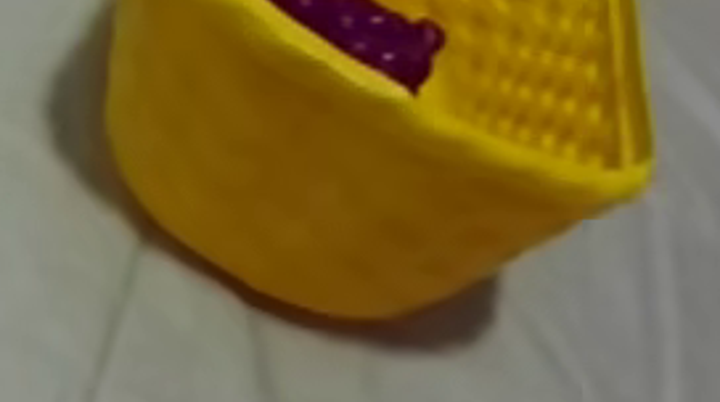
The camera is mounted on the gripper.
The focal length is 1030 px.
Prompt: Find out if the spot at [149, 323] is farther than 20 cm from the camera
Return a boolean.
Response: true

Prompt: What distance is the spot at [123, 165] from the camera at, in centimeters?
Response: about 33 cm

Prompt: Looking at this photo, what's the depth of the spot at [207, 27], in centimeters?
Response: about 27 cm

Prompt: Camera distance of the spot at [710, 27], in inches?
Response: about 27 in

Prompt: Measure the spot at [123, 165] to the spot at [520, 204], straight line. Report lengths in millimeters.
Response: about 129 mm

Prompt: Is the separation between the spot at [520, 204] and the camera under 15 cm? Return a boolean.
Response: false

